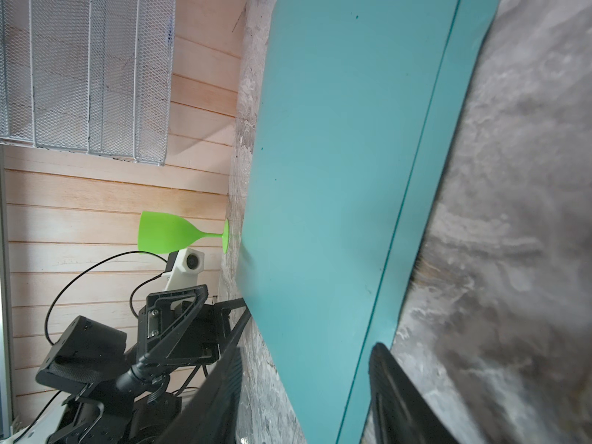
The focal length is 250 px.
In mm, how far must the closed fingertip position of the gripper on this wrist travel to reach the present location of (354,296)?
52

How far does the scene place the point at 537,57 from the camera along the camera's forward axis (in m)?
0.070

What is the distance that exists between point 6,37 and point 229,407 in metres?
0.687

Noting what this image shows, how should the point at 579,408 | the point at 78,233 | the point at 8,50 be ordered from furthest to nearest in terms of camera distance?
1. the point at 78,233
2. the point at 8,50
3. the point at 579,408

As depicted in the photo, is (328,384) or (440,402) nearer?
(440,402)

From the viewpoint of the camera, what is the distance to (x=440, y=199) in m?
0.095

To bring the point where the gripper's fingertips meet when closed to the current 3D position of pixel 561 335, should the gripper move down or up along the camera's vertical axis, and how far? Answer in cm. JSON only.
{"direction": "up", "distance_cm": 2.2}

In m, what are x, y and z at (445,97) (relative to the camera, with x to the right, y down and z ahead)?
(0.058, -0.045, 0.094)

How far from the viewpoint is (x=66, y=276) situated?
57.5cm

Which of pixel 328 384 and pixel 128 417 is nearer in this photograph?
pixel 328 384

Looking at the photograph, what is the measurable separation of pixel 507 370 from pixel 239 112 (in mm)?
543

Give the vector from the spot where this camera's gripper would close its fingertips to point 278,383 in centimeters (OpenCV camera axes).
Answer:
(-1.7, 9.1, 13.8)

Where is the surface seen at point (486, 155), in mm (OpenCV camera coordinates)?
(63, -21, 81)

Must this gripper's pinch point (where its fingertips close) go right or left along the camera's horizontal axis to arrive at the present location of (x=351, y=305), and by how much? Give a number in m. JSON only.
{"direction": "right", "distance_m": 0.030}

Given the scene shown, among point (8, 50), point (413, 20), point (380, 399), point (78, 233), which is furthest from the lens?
point (78, 233)

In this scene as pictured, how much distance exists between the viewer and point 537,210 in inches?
2.70

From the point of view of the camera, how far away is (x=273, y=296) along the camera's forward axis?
0.236 metres

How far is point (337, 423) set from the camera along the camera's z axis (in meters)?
0.145

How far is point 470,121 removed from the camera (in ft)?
0.283

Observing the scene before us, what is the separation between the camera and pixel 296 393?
0.632 ft

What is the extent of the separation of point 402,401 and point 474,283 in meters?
0.044

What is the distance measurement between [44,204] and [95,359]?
0.416 meters

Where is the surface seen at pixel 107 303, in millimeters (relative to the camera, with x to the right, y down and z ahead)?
(-462, 188, 621)

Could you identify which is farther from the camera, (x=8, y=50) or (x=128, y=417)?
(x=8, y=50)

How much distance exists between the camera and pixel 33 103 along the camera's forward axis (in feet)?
1.256

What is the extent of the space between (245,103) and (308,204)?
345 millimetres

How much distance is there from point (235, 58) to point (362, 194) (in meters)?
0.608
